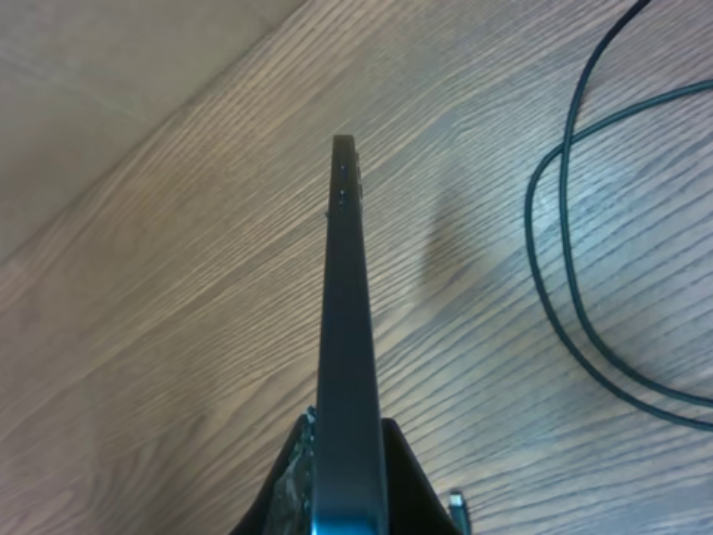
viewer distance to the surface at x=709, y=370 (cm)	26.9
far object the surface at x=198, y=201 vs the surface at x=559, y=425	surface at x=198, y=201
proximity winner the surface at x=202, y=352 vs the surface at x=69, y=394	surface at x=202, y=352
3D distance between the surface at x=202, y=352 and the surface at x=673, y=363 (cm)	34.7
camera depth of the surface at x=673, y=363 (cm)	27.6
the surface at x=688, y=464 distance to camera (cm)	27.1
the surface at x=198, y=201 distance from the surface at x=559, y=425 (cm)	33.5
